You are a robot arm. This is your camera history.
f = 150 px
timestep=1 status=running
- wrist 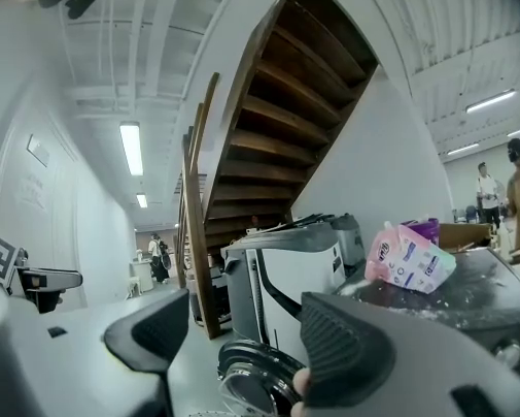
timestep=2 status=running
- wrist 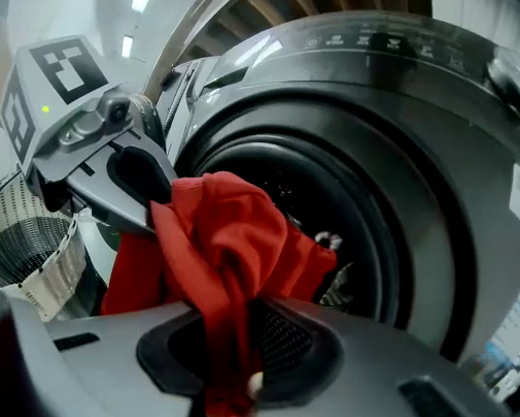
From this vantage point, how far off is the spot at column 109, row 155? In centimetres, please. roughly 9 centimeters
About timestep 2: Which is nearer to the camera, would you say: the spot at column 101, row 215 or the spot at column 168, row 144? the spot at column 101, row 215
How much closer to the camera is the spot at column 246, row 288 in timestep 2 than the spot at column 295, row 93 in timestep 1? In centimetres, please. 97 centimeters
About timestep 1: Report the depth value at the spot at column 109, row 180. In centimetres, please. roughly 227 centimeters
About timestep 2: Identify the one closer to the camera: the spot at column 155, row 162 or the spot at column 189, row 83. the spot at column 155, row 162
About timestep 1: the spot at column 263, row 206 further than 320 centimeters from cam no
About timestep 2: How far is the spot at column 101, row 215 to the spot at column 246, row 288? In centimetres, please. roughly 12 centimeters
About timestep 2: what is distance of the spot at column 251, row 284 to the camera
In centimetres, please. roughly 9 centimeters
